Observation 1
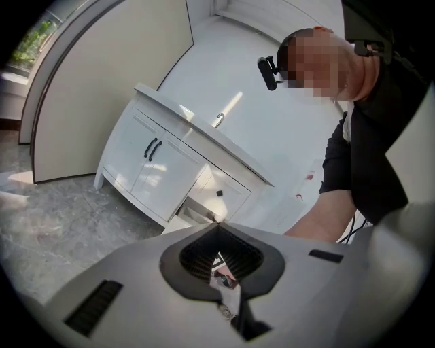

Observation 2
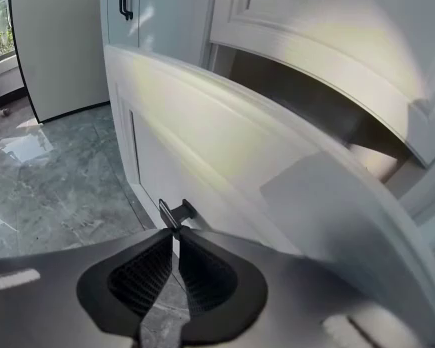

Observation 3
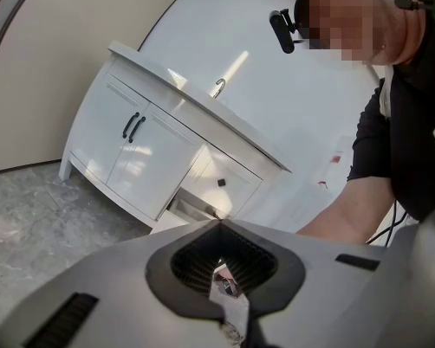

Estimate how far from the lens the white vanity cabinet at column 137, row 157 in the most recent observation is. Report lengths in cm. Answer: It's 52.3 centimeters away.
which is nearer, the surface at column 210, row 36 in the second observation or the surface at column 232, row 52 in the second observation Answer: Looks like the surface at column 210, row 36 in the second observation.
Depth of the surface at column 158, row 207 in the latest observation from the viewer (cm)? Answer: About 58.9 centimeters.
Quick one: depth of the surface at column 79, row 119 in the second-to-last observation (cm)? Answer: The camera is 57.0 centimeters from the surface at column 79, row 119 in the second-to-last observation.
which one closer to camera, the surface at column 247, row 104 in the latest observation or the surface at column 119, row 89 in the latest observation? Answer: The surface at column 119, row 89 in the latest observation is nearer.
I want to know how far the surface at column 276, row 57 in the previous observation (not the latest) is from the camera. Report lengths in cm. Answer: 13.7 centimeters, roughly.
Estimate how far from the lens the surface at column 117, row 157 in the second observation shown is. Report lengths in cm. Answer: 51.4 centimeters from the camera.
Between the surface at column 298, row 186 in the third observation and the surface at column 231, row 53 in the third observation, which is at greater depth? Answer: That's the surface at column 298, row 186 in the third observation.
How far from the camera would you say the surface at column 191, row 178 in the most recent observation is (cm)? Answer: It's 56.1 centimeters away.
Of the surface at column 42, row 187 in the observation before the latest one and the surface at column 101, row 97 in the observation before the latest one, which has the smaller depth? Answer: The surface at column 42, row 187 in the observation before the latest one, by the look of it.
